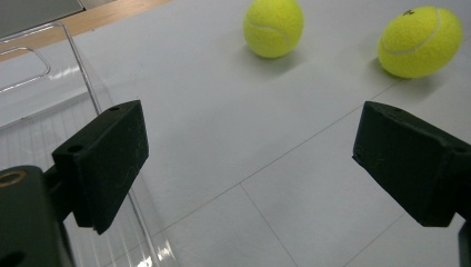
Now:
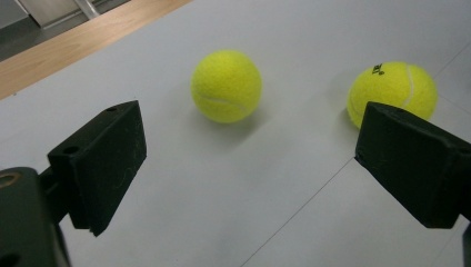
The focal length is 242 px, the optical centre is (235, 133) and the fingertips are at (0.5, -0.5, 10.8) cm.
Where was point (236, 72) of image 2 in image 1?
[285, 5]
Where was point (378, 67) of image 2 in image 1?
[410, 10]
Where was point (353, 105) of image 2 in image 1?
[384, 44]
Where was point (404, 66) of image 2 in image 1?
[434, 7]
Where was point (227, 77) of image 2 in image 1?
[277, 8]
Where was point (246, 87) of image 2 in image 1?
[291, 19]
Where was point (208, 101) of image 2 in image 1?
[258, 29]
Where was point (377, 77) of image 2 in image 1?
[408, 15]
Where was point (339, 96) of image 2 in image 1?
[374, 40]
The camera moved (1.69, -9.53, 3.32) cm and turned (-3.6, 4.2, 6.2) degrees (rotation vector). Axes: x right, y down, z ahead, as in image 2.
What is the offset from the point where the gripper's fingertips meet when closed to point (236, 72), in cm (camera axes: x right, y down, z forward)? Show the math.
In image 1: (285, 5)
Lens distortion: small
Without the rotation = (285, 5) rotated by (3.6, -4.2, -6.2) degrees = (253, -18)
Shift in y = -18 - 72 = -90 px
Pixels from centre = -18 - 133 = -151 px
Depth = (focal length * move down - pixels from centre * move ahead) / shift = (242 * (-9.53) - (-151) * 3.32) / (-90) = (-2306.26 - (-501.32)) / (-90) = -1804.94 / (-90) = 20.1 cm
Right of the camera = (x - centre x) * depth / focal length = (236 - 235) * 20.1 / 242 = 0.1 cm
Down from the camera = (y - centre y) * depth / focal length = (72 - 133) * 20.1 / 242 = -5.1 cm
Offset = (right, down, depth) - fingertips = (0.1, -5.1, 20.1) - (0.5, -0.5, 10.8) = (-0.4, -4.6, 9.3) cm
Between the fingers? no
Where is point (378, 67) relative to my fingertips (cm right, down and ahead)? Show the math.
In image 1: (410, 10)
Lens distortion: small
Without the rotation = (410, 10) rotated by (3.6, -4.2, -6.2) degrees = (375, -21)
Shift in y = -21 - 67 = -88 px
Pixels from centre = -21 - 133 = -154 px
Depth = (focal length * move down - pixels from centre * move ahead) / shift = (242 * (-9.53) - (-154) * 3.32) / (-88) = (-2306.26 - (-511.28)) / (-88) = -1794.98 / (-88) = 20.4 cm
Right of the camera = (x - centre x) * depth / focal length = (378 - 235) * 20.4 / 242 = 12.1 cm
Down from the camera = (y - centre y) * depth / focal length = (67 - 133) * 20.4 / 242 = -5.6 cm
Offset = (right, down, depth) - fingertips = (12.1, -5.6, 20.4) - (0.5, -0.5, 10.8) = (11.6, -5.1, 9.6) cm
Between the fingers? no
